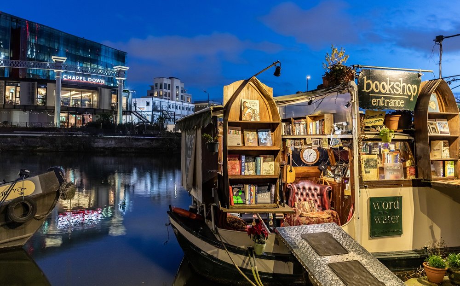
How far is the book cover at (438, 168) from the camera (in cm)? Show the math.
Endpoints: (437, 160), (437, 177)
Physical span ~ 37.8 cm
Apparent span = 177 - 160 = 17 px
Focal length ~ 310 px
Distance from the camera = focal length * physical span / apparent span = 310 * 37.8 / 17 = 689.3 cm
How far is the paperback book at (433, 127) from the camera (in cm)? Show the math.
Endpoints: (433, 119), (433, 134)
Physical span ~ 34.2 cm
Apparent span = 134 - 119 = 15 px
Distance from the camera = focal length * physical span / apparent span = 310 * 34.2 / 15 = 706.8 cm
